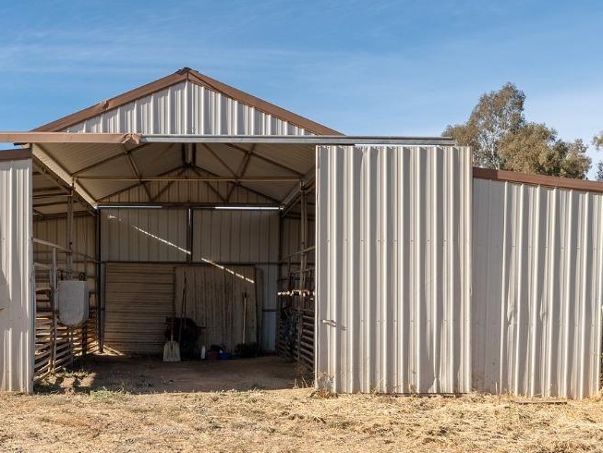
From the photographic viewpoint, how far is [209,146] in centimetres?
1304

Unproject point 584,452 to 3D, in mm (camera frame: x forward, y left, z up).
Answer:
(7711, -2762, -2240)

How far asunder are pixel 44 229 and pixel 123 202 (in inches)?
80.9

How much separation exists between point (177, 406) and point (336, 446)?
117 inches

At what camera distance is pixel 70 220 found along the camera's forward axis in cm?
1416

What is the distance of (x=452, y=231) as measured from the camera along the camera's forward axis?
37.4 feet

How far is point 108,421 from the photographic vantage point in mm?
8716

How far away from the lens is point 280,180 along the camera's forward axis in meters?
14.7

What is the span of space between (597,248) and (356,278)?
3.53 meters

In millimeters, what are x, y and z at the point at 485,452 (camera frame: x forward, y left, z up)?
(7674, -1810, -2256)

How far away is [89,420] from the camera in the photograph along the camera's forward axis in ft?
28.7

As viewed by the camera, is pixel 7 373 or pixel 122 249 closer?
pixel 7 373

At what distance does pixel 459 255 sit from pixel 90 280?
31.3ft

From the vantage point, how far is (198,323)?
18.0 meters

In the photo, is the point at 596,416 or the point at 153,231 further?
the point at 153,231

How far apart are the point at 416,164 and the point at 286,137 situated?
194 centimetres

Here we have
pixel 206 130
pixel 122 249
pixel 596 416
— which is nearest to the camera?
pixel 596 416

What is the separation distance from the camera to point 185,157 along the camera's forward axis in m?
14.6

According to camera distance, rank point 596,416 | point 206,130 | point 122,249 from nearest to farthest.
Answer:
point 596,416 → point 206,130 → point 122,249

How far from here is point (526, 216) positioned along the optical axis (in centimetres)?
1160

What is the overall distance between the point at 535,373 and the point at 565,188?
273 centimetres

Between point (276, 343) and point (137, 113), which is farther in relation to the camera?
point (276, 343)

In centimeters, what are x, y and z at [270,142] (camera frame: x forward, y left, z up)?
(1158, 50, 124)
